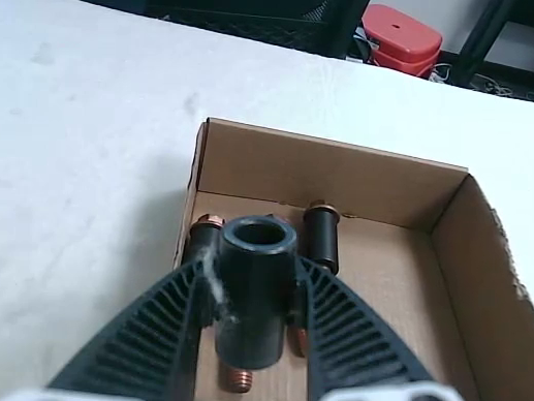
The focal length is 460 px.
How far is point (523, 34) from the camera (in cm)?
224.9
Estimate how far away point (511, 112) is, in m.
0.461
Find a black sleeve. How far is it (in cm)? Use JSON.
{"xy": [256, 252], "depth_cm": 11.6}
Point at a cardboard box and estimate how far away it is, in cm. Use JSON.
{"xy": [346, 176], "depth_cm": 27.5}
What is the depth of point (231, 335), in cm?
12.7
